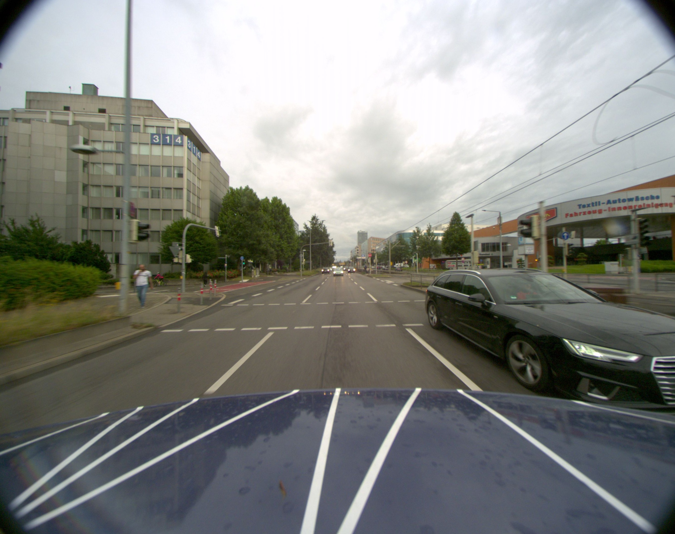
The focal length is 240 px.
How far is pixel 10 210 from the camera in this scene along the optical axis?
32.6m

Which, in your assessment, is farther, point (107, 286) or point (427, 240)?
point (427, 240)

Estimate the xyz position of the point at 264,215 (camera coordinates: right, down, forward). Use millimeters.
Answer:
(-11778, -8590, 37779)

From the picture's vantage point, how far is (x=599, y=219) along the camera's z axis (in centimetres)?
5298

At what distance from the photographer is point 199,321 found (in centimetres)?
796

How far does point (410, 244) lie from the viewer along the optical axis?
7803 centimetres

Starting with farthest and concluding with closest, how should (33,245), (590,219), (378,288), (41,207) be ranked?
(590,219) → (41,207) → (33,245) → (378,288)

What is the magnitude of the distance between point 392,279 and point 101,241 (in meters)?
41.9

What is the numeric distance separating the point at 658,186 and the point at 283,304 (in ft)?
245

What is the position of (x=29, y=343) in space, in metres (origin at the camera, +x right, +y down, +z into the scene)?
(-5.55, 1.32, 4.25)

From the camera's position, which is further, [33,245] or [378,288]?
[33,245]

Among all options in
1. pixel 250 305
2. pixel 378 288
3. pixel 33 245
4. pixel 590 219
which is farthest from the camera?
pixel 590 219

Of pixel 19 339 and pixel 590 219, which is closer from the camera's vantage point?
pixel 19 339

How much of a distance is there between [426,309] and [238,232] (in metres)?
39.9

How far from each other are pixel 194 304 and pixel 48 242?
34.3m

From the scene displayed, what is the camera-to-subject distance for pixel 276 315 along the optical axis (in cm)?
862

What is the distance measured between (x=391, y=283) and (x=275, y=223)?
32070mm

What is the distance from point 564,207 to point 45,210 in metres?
94.3

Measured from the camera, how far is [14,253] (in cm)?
2765

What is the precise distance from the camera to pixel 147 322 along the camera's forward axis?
763 cm

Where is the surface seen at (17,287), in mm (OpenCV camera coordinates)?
(-12507, 698, 9210)

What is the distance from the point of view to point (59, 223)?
33438 mm

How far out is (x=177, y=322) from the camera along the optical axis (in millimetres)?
7827
